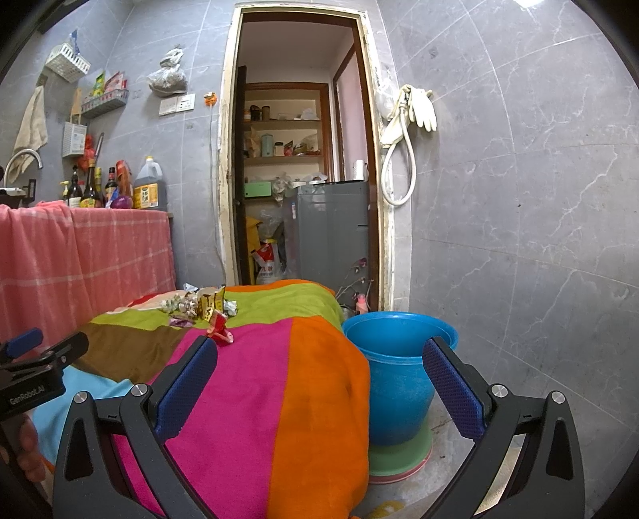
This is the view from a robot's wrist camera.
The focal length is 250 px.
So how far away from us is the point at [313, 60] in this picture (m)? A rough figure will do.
1.78 metres

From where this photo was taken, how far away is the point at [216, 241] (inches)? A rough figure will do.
37 inches

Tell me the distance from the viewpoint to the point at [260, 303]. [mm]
482 millimetres

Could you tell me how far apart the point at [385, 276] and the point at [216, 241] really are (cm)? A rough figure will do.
78 centimetres

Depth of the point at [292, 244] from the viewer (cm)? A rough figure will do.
157 centimetres

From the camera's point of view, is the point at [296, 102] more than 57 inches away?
yep

